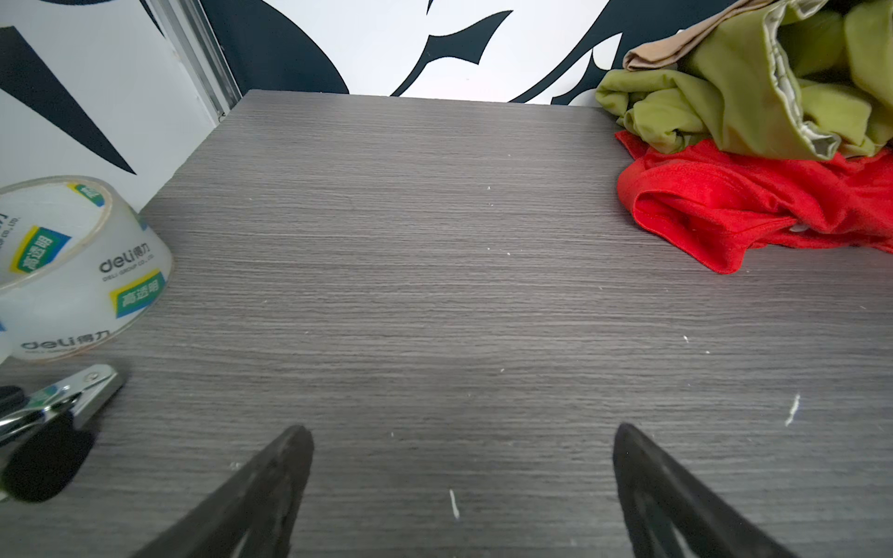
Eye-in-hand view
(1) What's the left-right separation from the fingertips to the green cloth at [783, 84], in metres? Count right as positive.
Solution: 0.199
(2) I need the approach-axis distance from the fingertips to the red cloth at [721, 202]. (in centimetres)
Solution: 16.0
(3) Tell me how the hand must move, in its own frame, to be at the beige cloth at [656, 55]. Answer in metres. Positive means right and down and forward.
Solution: [0.192, -0.123, 0.284]
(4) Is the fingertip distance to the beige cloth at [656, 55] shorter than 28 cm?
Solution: no
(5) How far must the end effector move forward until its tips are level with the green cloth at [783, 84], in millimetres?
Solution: 150
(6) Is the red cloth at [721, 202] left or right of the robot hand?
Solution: right
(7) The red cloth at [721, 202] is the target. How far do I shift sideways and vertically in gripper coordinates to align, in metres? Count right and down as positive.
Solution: [0.196, -0.025]
